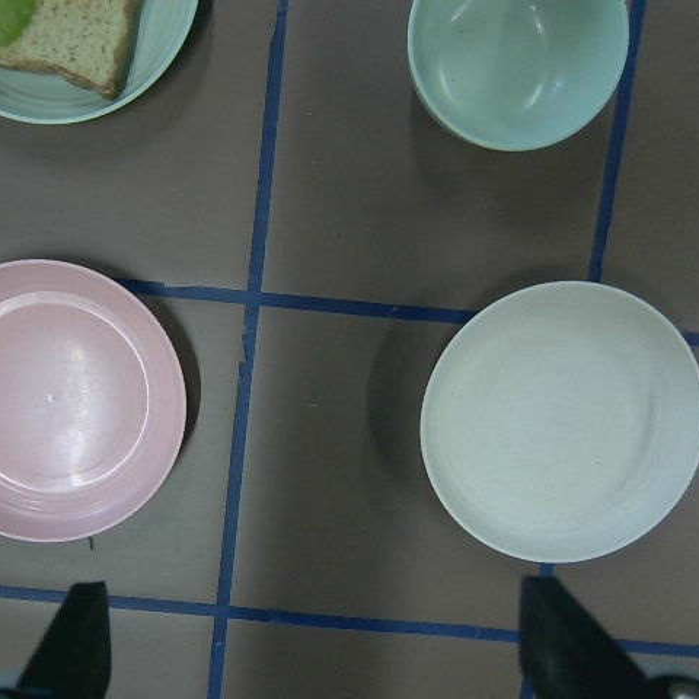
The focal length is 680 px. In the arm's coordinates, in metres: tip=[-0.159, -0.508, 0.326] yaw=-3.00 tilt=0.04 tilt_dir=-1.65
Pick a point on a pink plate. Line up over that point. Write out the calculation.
Pink plate: pixel (41, 392)
Going straight down, the gripper lands at: (274, 394)
Error right in the image ≈ -0.171 m
Error up in the image ≈ 0.005 m
Image right, in the arm's axes = (cos(yaw), sin(yaw)) = (cos(-3.00), sin(-3.00)) = (-0.990, -0.141)
Image up, in the arm's axes = (-sin(yaw), cos(yaw)) = (0.141, -0.990)
Move = error right · image right + error up · image up = -0.171 · (-0.990, -0.141) + 0.005 · (0.141, -0.990) = (0.170, 0.019) m
Target = tip + move = (-0.159, -0.508) + (0.170, 0.019) = (0.011, -0.489) m
Length of the move = √(0.170² + 0.019²) = 0.171 m
Already lined up (within 0.02 m)? 0.171 ≥ 0.02, so no
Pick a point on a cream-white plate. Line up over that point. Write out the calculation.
Cream-white plate: pixel (565, 401)
Going straight down, the gripper lands at: (274, 394)
Error right in the image ≈ 0.212 m
Error up in the image ≈ -0.009 m
Image right, in the arm's axes = (cos(yaw), sin(yaw)) = (cos(-3.00), sin(-3.00)) = (-0.990, -0.141)
Image up, in the arm's axes = (-sin(yaw), cos(yaw)) = (0.141, -0.990)
Move = error right · image right + error up · image up = 0.212 · (-0.990, -0.141) + (-0.009) · (0.141, -0.990) = (-0.211, -0.021) m
Target = tip + move = (-0.159, -0.508) + (-0.211, -0.021) = (-0.370, -0.529) m
Length of the move = √((-0.211)² + (-0.021)²) = 0.212 m
Already lined up (within 0.02 m)? 0.212 ≥ 0.02, so no
